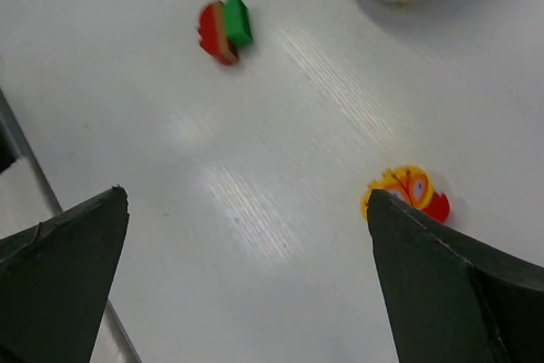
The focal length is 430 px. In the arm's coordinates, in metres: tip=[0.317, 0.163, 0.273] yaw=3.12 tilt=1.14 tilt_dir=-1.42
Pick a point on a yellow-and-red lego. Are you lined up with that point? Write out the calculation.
Yellow-and-red lego: pixel (404, 182)
Spot straight below the gripper: (361, 228)
Offset right in the image ≈ 0.042 m
Offset up in the image ≈ 0.036 m
Image right, in the arm's axes = (cos(yaw), sin(yaw)) = (cos(3.12), sin(3.12)) = (-1.000, 0.022)
Image up, in the arm's axes = (-sin(yaw), cos(yaw)) = (-0.022, -1.000)
Move = offset right × image right + offset up × image up = 0.042 × (-1.000, 0.022) + 0.036 × (-0.022, -1.000) = (-0.043, -0.035) m
New position = tip + move = (0.317, 0.163) + (-0.043, -0.035) = (0.274, 0.128) m
Distance to move = √((-0.043)² + (-0.035)²) = 0.055 m
Lined up (within 0.02 m)? 0.055 ≥ 0.02, so no
